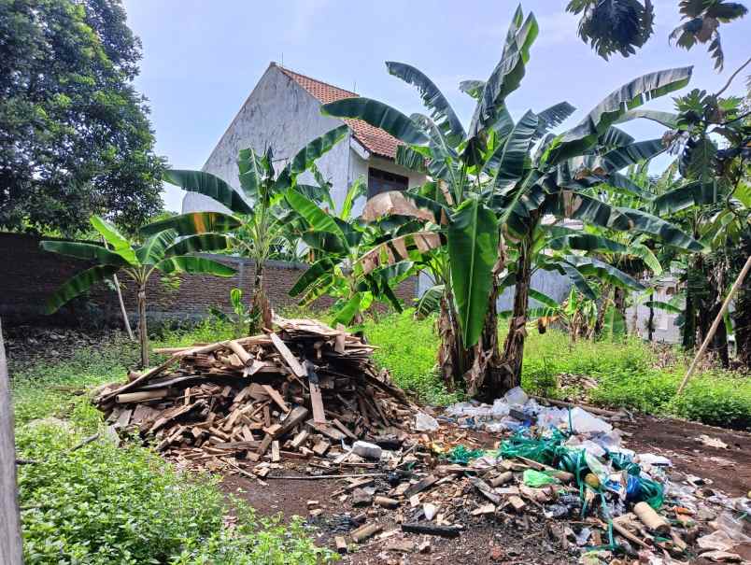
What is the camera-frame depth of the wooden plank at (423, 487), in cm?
412.1
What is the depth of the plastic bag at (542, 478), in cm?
391.2
